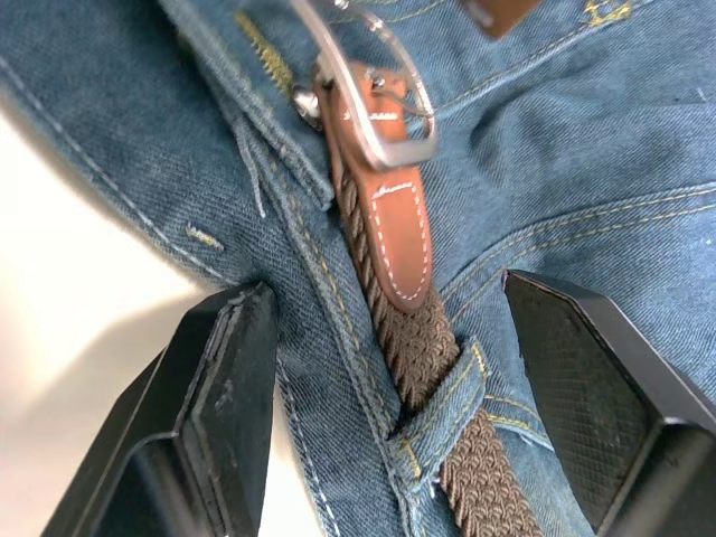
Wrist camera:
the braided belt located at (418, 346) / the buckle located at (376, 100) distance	5.5cm
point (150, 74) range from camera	8.9cm
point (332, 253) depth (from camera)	9.4cm
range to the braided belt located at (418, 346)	9.7cm
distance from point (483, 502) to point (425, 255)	5.6cm
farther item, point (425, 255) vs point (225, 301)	Point (425, 255)
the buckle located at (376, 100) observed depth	9.6cm
